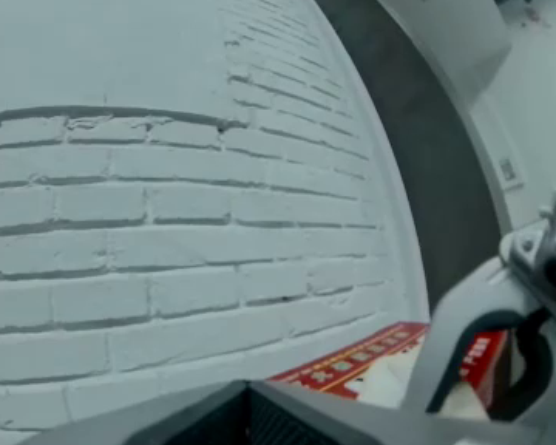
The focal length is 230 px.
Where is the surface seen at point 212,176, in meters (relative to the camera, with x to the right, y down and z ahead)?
(-0.100, -0.073, 0.356)

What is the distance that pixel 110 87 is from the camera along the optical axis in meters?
0.31

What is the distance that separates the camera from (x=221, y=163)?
37.4 centimetres

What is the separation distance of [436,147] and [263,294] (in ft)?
1.81

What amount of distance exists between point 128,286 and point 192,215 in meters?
0.13

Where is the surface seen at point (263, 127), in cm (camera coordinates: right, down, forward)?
(-2.5, -18.6, 45.1)

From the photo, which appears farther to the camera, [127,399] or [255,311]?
[255,311]

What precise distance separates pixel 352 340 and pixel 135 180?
46.7 centimetres

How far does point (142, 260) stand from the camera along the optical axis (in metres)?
0.26

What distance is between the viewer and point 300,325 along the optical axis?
0.36 metres

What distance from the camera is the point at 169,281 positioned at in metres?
0.27

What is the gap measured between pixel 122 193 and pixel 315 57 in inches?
27.84

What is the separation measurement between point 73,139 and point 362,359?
19.73 inches

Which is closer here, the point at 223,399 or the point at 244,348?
the point at 223,399

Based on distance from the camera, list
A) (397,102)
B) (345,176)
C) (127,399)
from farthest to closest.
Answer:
(397,102)
(345,176)
(127,399)

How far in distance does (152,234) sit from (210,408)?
0.26 m

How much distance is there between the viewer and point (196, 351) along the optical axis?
259 millimetres

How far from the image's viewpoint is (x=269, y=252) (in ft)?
1.21

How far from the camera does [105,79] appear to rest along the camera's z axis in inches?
12.06

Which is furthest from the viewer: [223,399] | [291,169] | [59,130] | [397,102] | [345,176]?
[397,102]

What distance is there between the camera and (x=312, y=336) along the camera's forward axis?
36.5 centimetres

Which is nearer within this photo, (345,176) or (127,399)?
(127,399)

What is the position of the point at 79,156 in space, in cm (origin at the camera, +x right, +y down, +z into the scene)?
(-26.7, -10.5, 25.4)
